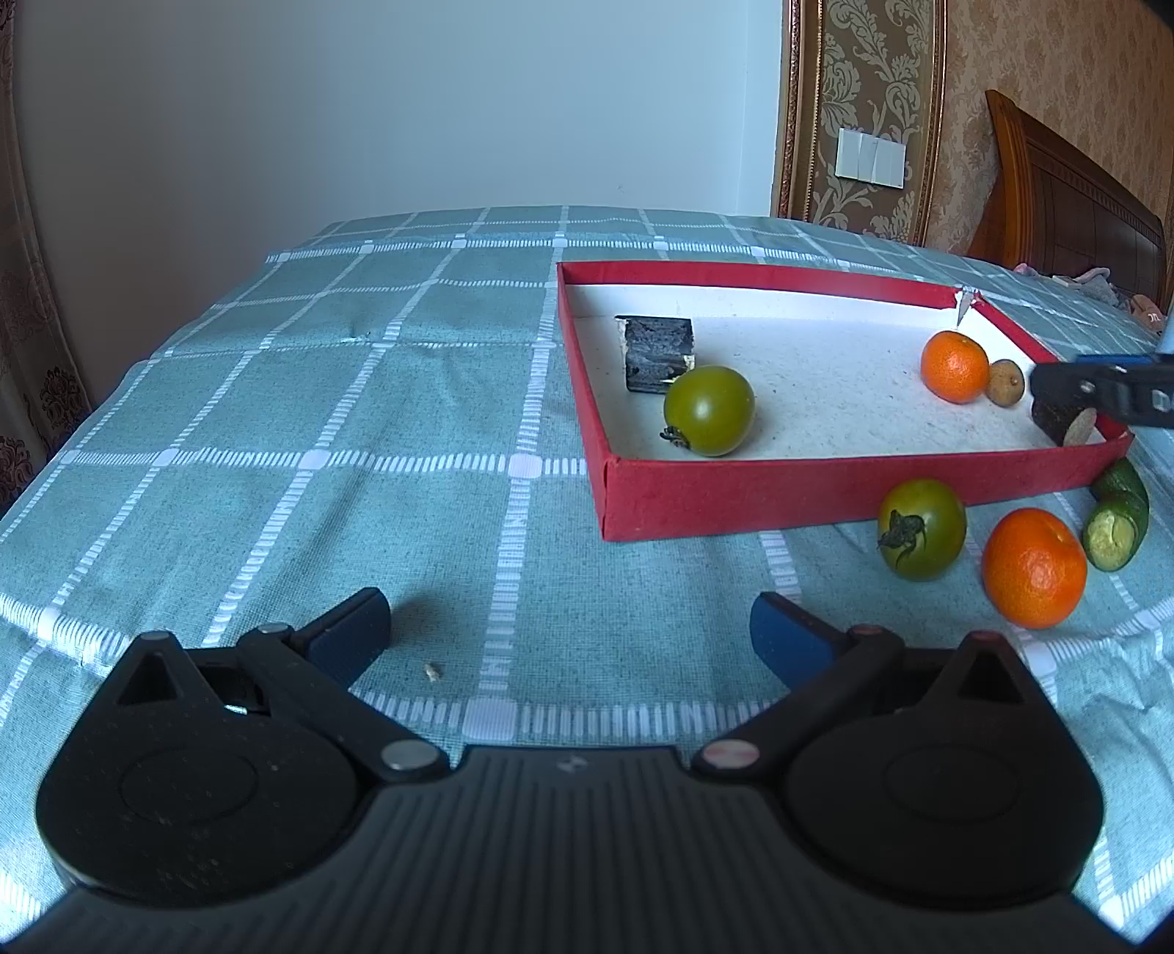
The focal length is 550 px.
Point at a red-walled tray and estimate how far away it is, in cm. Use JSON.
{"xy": [734, 507], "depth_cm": 17.2}
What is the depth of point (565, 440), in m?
0.227
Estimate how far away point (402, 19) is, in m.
0.558
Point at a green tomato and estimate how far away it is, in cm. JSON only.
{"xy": [709, 412], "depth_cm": 19.5}
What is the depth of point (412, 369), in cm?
27.7
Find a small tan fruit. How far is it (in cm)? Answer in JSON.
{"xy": [1004, 382], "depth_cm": 24.7}
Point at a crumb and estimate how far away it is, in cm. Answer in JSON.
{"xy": [431, 670], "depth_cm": 14.2}
